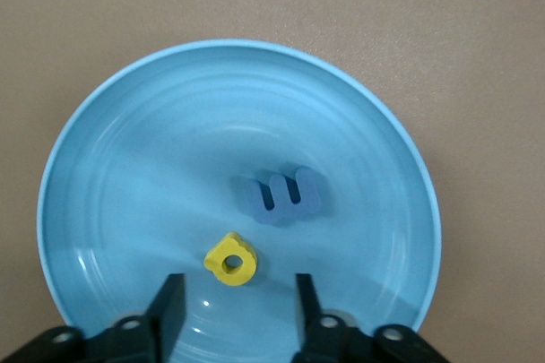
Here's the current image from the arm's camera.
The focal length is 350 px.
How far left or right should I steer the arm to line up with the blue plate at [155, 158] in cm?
4.5 centimeters to the left.
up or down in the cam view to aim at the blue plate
Up.
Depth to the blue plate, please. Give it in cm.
Roughly 18.3 centimeters.
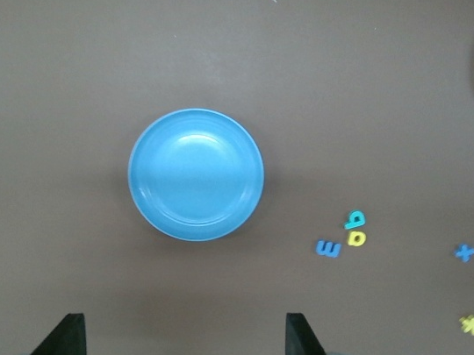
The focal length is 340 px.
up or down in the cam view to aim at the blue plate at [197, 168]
Up.
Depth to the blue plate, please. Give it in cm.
Roughly 51.4 centimeters.
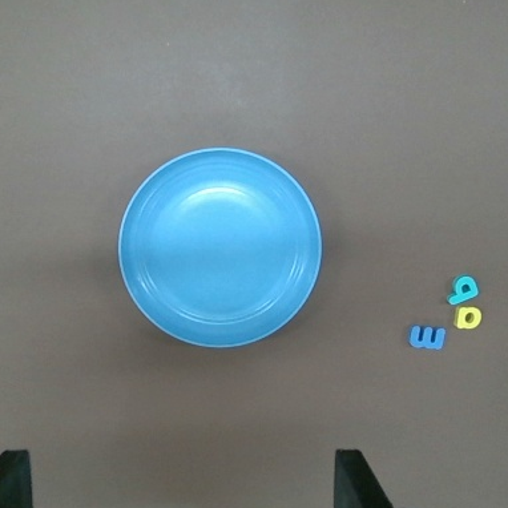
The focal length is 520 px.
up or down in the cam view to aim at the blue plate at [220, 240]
Up.
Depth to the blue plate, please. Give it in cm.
Roughly 51.8 centimeters.
